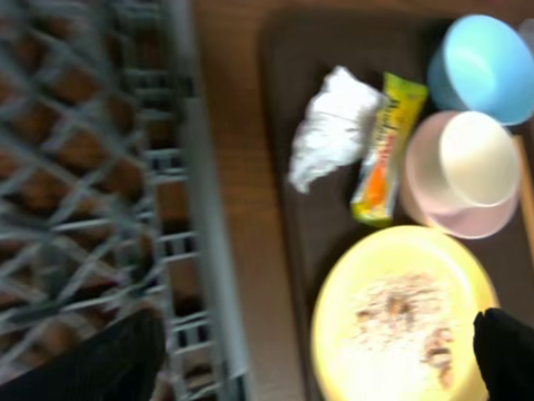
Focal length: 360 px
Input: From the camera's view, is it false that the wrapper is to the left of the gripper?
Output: Yes
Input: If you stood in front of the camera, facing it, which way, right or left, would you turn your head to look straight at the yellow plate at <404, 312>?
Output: Left
